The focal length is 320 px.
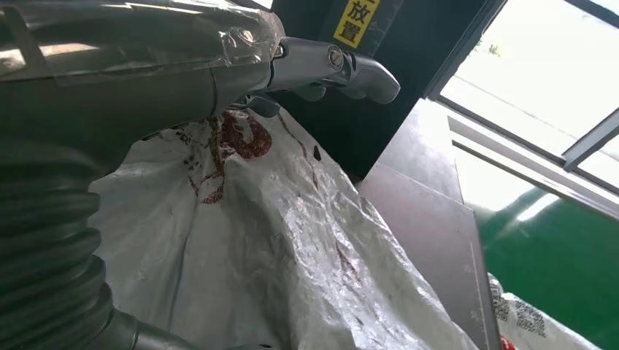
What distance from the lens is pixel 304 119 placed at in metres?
0.334

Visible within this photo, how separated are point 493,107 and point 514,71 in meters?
0.326

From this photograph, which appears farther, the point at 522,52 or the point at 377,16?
the point at 522,52

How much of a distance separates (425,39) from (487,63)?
2.696 meters

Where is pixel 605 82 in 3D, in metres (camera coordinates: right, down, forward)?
(2.289, -0.733, 2.413)

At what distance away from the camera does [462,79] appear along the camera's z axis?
2591 mm

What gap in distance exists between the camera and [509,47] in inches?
93.52

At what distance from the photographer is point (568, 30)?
2254 mm

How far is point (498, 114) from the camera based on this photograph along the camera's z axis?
2719 millimetres

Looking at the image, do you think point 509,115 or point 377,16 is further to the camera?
point 509,115

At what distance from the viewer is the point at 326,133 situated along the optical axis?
0.337 metres

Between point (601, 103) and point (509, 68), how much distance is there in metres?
0.805

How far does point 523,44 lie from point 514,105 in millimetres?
523

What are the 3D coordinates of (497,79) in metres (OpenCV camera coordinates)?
(1.533, -0.797, 2.546)

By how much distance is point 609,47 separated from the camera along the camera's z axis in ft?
7.510

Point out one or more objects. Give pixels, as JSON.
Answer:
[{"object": "crumpled grey parcel", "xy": [277, 241]}]

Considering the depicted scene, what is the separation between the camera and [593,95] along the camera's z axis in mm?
2485
